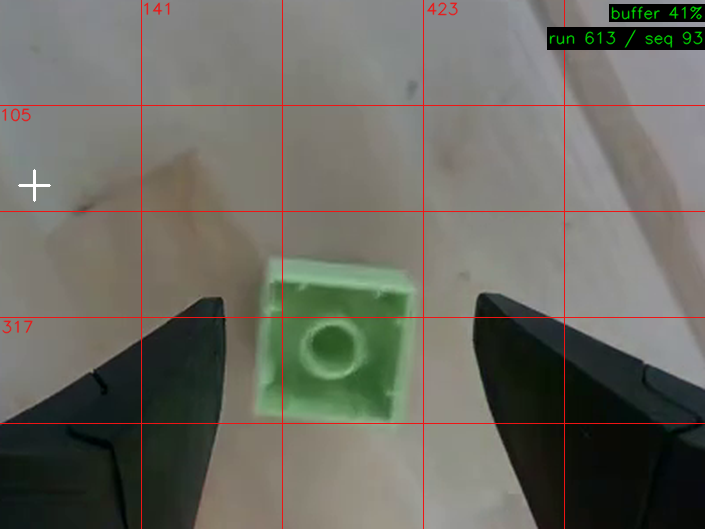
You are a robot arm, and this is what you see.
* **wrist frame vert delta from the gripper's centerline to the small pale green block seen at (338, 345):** Down: 1.2 centimeters.
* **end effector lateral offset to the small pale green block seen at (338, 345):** Left: 0.4 centimeters.
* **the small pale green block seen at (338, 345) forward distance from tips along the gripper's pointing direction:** 1.3 centimeters.
